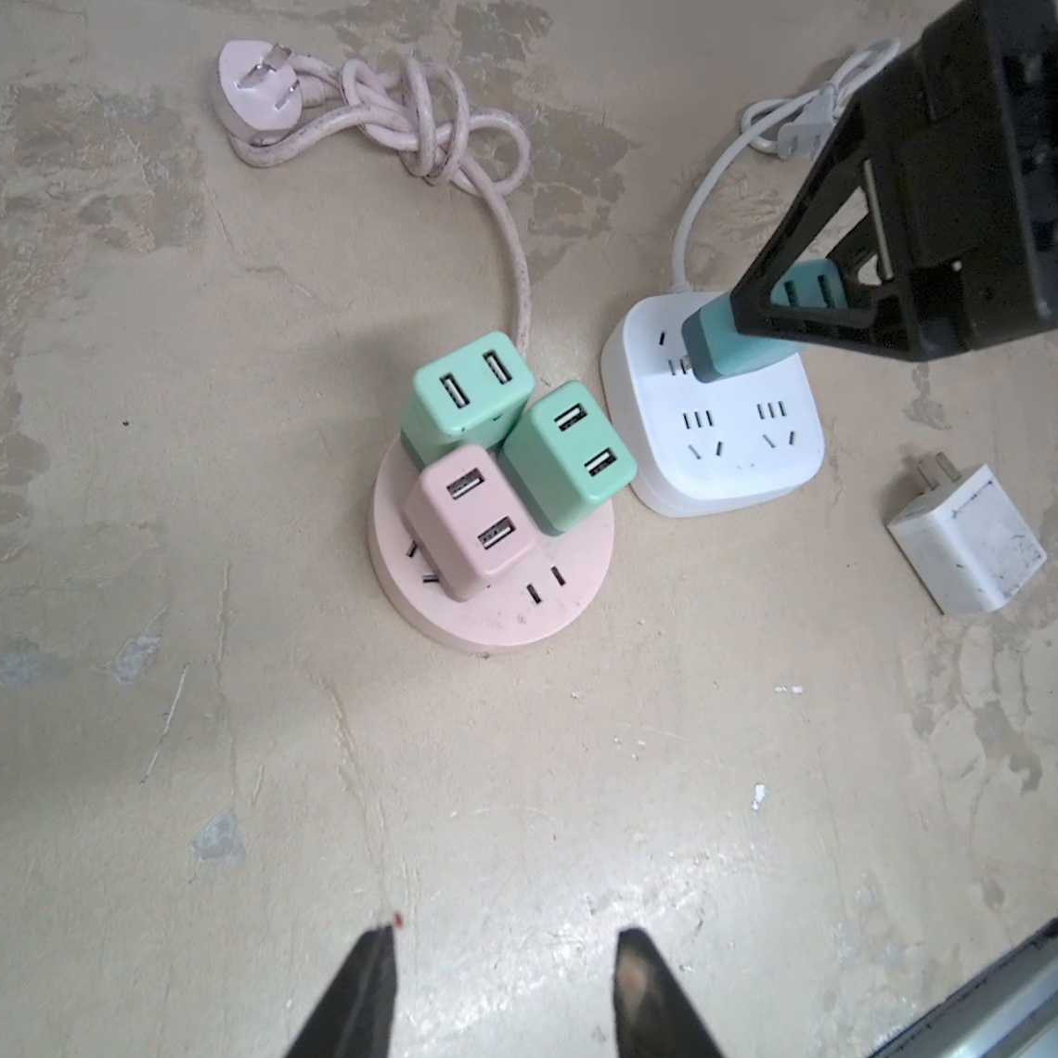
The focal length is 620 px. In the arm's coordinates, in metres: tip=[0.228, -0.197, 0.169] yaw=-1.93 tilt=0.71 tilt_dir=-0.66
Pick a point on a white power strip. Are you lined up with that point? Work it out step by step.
White power strip: at (724, 443)
Spot straight below the gripper: (399, 762)
Gap right in the image ≈ 0.143 m
Gap up in the image ≈ 0.129 m
Image right, in the arm's axes = (cos(yaw), sin(yaw)) = (cos(-1.93), sin(-1.93)) = (-0.352, -0.936)
Image up, in the arm's axes = (-sin(yaw), cos(yaw)) = (0.936, -0.352)
Move = gap right * image right + gap up * image up = 0.143 * (-0.352, -0.936) + 0.129 * (0.936, -0.352) = (0.070, -0.179) m
Target = tip + move = (0.228, -0.197) + (0.070, -0.179) = (0.298, -0.376) m
Distance to move = sqrt(0.070^2 + (-0.179)^2) = 0.192 m
Lined up (within 0.02 m)? 0.192 >= 0.02, so no
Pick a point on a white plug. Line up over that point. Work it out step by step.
White plug: at (254, 86)
Spot straight below the gripper: (399, 762)
Gap right in the image ≈ -0.071 m
Gap up in the image ≈ 0.265 m
Image right, in the arm's axes = (cos(yaw), sin(yaw)) = (cos(-1.93), sin(-1.93)) = (-0.352, -0.936)
Image up, in the arm's axes = (-sin(yaw), cos(yaw)) = (0.936, -0.352)
Move = gap right * image right + gap up * image up = -0.071 * (-0.352, -0.936) + 0.265 * (0.936, -0.352) = (0.273, -0.027) m
Target = tip + move = (0.228, -0.197) + (0.273, -0.027) = (0.501, -0.224) m
Distance to move = sqrt(0.273^2 + (-0.027)^2) = 0.274 m
Lined up before the move (within 0.02 m)? 0.274 >= 0.02, so no
